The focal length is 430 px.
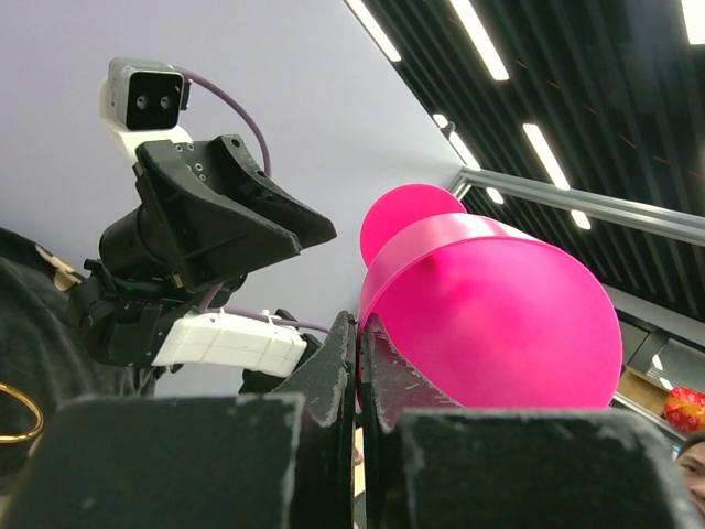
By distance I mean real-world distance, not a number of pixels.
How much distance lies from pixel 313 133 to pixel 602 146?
7.471 ft

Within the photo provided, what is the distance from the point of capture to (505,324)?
0.549 feet

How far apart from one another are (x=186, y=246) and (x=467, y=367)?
7.57 inches

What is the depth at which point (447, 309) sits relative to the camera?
6.94 inches

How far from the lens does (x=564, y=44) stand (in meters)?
2.044

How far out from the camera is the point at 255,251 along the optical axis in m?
0.263

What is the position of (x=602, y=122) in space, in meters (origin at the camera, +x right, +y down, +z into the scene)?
(1.314, -0.766, 2.295)

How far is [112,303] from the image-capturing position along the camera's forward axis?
0.347 m

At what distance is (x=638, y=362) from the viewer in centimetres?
374.6

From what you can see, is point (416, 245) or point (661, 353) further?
point (661, 353)

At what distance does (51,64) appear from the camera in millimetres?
578

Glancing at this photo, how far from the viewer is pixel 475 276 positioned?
0.171m

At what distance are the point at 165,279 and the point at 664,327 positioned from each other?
4362 mm

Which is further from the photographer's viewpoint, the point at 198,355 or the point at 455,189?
the point at 455,189

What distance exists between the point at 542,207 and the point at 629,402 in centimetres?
172.2

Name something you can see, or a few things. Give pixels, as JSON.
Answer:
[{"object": "wine glass", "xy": [496, 320]}]

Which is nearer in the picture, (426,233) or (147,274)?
(426,233)

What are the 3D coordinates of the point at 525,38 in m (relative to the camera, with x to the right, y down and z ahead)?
(0.852, -1.153, 2.163)
